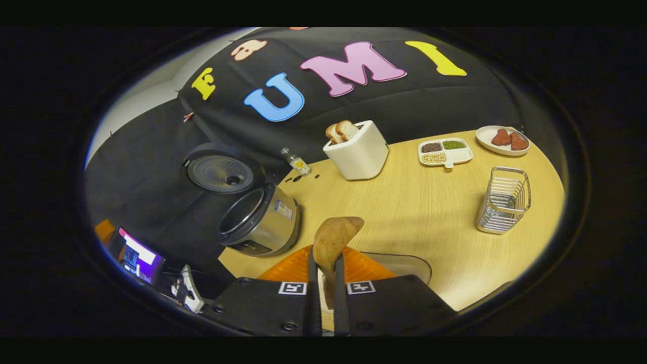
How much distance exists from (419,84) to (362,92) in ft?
0.823

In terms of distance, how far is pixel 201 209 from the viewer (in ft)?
3.624

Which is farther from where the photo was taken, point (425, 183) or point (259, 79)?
point (259, 79)

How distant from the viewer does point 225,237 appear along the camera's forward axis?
37.3 centimetres

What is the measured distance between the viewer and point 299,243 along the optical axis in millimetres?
449

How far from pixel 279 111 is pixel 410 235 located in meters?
0.846

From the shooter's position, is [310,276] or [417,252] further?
[417,252]

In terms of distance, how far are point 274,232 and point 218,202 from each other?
1.229 metres

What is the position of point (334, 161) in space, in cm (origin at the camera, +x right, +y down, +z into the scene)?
(3.5, -9.1, 51.2)

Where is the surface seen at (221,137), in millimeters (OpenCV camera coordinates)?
(-708, -379, 898)

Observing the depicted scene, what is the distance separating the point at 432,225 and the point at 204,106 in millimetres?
1347

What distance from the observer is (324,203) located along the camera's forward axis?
0.552 m

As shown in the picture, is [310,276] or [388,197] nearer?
[310,276]

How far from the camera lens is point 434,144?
0.420 metres

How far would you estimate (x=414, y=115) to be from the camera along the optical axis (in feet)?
1.768

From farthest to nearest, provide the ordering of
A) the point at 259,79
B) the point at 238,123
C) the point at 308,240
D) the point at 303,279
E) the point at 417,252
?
1. the point at 238,123
2. the point at 259,79
3. the point at 308,240
4. the point at 417,252
5. the point at 303,279

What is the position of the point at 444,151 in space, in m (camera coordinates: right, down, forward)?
(0.354, -0.113, 0.367)

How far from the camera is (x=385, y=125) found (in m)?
0.633

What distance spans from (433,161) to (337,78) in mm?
528

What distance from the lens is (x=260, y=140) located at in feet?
2.961

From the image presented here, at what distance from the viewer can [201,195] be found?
3.806ft

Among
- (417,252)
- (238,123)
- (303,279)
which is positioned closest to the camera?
(303,279)

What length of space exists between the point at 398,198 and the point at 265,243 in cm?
37.4
